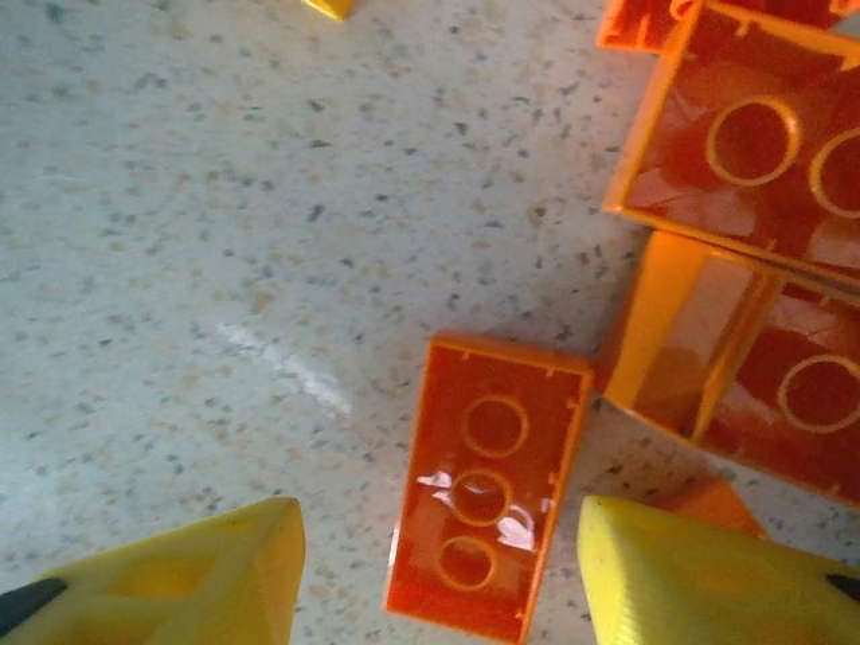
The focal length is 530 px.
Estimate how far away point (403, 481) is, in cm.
12.4
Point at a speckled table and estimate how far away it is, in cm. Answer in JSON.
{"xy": [202, 202], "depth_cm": 11.8}
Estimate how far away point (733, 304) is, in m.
0.083
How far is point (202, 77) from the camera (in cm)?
11.2
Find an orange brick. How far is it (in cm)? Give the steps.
Position in the image: (491, 491)
Edges: (408, 474), (561, 502)
Span in pixels = sqrt((561 - 408)^2 + (502 - 474)^2) = 156 px
Real span: about 3.1 cm
Distance from the camera = focal length * real span / span in pixels = 530 * 3.1 / 156 = 10.5 cm
